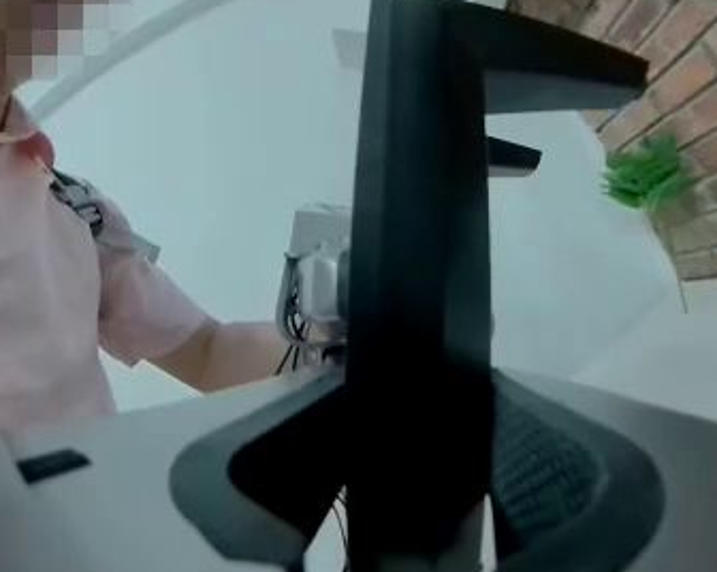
point (632, 7) further from lens than point (402, 225)
a) No b) Yes
-> b)
Distance between point (402, 225) and point (297, 154) please
a) 219.4 cm b) 126.0 cm c) 41.5 cm d) 72.3 cm
-> d)
I'm trying to figure out how much farther back point (622, 131) is than point (668, 103). Any idea?
a) 2.8 cm b) 12.2 cm c) 5.9 cm d) 25.3 cm
-> b)
how much further is point (572, 184) than point (389, 210) from the cam
a) 41.4 cm b) 187.7 cm c) 88.1 cm
-> a)
I want to know how far the telephone at (415, 304) is from the camera.
a) 13.4 cm b) 19.1 cm c) 9.3 cm
-> c)
how far apart point (632, 7) and the telephone at (415, 304)
a) 56.8 cm b) 16.0 cm c) 30.1 cm d) 107.0 cm
-> a)
What's the depth to point (297, 154)?
a) 40.0 cm b) 73.2 cm
-> b)
